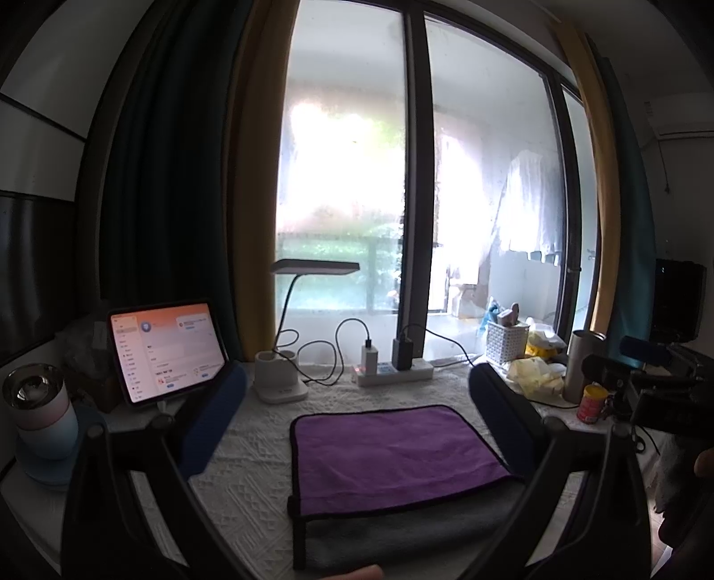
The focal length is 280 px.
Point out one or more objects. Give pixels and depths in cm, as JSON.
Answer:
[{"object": "towel", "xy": [393, 446], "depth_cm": 36.3}, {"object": "tablet", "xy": [166, 350], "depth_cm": 41.7}, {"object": "desk", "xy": [250, 486], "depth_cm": 25.6}]

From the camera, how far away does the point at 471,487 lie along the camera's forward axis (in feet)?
0.847

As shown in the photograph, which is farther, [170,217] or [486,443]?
[170,217]

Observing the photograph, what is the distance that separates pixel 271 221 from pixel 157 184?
285 millimetres

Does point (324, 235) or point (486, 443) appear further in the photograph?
point (324, 235)

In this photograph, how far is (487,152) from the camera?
800mm

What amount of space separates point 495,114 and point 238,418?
4.003ft

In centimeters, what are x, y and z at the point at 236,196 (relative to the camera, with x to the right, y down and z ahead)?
(-24.7, -19.3, 51.2)

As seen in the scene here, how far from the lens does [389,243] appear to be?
790mm

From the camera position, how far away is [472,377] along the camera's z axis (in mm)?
101

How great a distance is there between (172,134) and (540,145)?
4.386ft

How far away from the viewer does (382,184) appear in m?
0.757

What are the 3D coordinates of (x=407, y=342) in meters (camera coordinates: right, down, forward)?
(0.120, 0.120, 0.605)

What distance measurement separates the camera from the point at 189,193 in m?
0.475

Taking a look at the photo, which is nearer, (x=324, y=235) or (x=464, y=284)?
(x=324, y=235)

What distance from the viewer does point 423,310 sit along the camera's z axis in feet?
2.609

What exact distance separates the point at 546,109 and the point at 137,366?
5.781 feet

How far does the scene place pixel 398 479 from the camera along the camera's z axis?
291mm
